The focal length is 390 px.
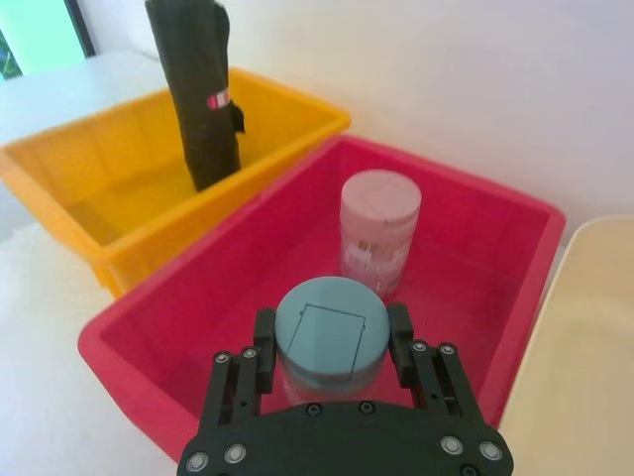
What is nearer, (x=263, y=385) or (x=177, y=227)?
(x=263, y=385)

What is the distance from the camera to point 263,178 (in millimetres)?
285

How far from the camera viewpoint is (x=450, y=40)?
303mm

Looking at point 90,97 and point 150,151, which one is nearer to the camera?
point 150,151

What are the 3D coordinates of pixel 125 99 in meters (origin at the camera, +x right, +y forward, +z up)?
(-0.254, 0.507, 0.182)

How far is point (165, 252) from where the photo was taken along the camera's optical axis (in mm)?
253

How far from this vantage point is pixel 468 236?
0.290 metres

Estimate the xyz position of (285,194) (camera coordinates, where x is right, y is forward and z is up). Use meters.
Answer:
(-0.023, 0.272, 0.030)

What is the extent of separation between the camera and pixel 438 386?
0.138m

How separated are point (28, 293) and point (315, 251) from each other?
0.215 metres

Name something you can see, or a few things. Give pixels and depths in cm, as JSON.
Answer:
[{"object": "red bin", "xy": [475, 298], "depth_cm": 27.9}, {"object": "blue-capped jar", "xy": [329, 332], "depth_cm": 16.8}]

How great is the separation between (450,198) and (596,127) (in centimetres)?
11.5

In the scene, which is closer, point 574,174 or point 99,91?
point 574,174

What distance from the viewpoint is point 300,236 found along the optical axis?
31.3cm

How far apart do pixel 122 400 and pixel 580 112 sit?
0.332m

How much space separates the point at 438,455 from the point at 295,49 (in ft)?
1.315

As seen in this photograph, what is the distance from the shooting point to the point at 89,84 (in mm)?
538

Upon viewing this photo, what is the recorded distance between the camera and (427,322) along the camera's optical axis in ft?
0.873
